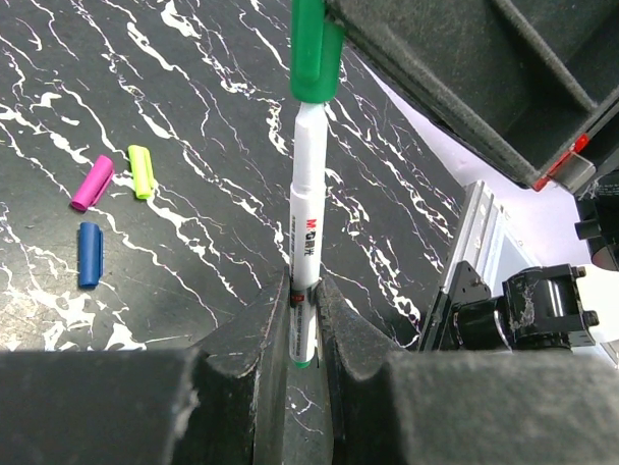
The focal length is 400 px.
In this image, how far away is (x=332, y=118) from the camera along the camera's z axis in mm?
484

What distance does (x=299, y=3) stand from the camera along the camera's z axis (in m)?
0.077

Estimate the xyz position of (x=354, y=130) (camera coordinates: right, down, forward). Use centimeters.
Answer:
(5.7, -12.9, 50.6)

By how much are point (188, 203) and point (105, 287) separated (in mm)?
93

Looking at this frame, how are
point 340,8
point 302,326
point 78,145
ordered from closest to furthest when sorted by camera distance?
1. point 340,8
2. point 302,326
3. point 78,145

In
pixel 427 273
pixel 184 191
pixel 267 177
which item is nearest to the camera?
pixel 184 191

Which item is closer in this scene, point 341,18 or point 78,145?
point 341,18

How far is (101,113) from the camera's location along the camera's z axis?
0.305 m

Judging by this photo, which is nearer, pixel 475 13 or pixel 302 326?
pixel 475 13

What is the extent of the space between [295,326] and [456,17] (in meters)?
0.112

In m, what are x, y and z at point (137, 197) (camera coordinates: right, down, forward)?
(-0.128, -0.026, 0.296)

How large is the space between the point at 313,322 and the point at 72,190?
0.700 ft

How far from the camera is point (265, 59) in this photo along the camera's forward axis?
445mm

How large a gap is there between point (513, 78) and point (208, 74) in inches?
13.43

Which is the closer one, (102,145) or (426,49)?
(426,49)

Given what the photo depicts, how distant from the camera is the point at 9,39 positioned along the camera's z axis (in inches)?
11.10

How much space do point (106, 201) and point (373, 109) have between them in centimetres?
38.2

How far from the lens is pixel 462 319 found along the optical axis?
0.467 m

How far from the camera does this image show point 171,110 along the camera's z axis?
0.345 meters

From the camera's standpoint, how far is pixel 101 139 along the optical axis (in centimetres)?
29.8

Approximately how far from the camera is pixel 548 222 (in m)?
0.667

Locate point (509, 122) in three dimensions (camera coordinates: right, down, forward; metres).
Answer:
(0.056, -0.031, 0.111)

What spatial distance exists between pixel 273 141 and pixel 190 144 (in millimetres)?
93
